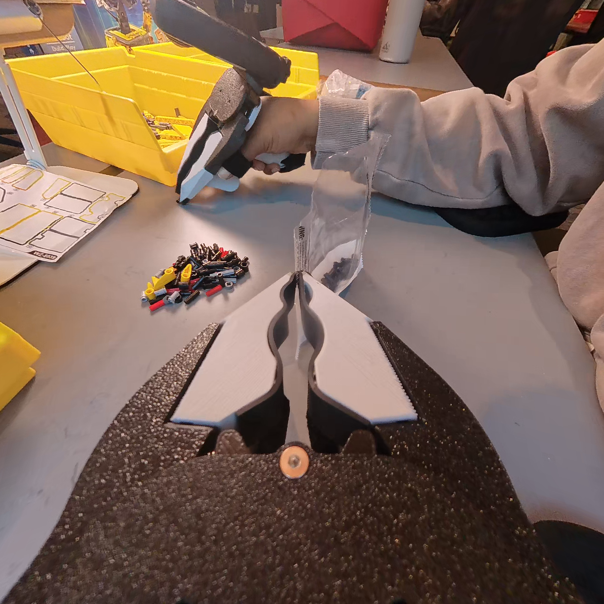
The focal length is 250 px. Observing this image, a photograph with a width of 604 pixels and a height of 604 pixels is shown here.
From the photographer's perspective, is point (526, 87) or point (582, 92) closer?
point (582, 92)

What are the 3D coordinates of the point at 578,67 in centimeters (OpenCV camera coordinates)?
(27.8, -23.5, 25.4)

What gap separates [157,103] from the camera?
491 millimetres

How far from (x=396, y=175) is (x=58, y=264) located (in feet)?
1.275

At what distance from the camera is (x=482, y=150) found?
0.291 meters

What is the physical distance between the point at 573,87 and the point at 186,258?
430 mm

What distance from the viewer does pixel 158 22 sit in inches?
8.19

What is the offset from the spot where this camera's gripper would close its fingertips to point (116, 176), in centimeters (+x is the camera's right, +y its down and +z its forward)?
(-26.5, -16.4, 21.0)

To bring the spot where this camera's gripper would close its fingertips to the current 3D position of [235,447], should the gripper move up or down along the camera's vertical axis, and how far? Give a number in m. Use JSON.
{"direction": "down", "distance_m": 0.048}

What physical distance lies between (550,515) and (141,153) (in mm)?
523

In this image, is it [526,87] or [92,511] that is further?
[526,87]

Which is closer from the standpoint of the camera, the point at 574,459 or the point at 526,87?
the point at 574,459

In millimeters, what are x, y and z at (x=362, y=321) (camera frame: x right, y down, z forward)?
(24, 7, 98)

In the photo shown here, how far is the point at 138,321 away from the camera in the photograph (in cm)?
22.0

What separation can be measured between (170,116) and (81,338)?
0.495 meters

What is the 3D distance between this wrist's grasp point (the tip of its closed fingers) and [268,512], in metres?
0.120

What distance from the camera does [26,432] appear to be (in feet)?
0.533

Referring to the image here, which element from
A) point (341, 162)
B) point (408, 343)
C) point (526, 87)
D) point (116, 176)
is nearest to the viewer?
point (341, 162)

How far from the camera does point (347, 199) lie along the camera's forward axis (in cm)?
13.1

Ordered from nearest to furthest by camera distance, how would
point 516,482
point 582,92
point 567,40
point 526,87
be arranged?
point 516,482 < point 582,92 < point 526,87 < point 567,40

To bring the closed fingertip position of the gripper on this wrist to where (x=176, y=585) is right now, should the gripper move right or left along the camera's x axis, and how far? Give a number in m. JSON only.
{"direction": "left", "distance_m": 0.019}

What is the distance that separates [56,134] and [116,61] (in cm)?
19.1

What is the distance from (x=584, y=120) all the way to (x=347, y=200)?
0.988ft

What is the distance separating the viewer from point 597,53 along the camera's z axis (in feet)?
0.794

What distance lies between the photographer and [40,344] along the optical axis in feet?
0.660

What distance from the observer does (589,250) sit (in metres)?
0.236

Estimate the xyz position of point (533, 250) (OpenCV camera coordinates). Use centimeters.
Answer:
(28.1, -6.3, 30.9)
